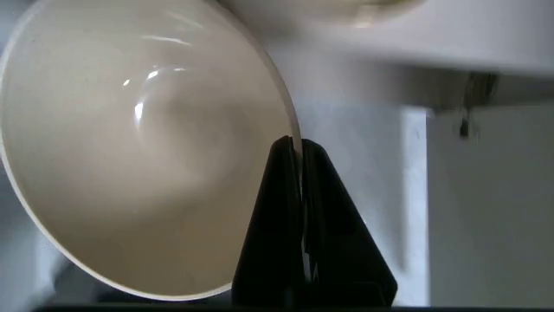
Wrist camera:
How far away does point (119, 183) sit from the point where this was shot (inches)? roughly 6.7 inches
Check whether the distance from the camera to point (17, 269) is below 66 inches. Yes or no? yes
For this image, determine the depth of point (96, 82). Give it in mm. roughly 160 millimetres
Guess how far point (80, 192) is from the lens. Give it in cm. roughly 15.8 centimetres
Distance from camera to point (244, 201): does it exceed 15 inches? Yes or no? no
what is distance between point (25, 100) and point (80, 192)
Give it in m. roughly 0.054 metres
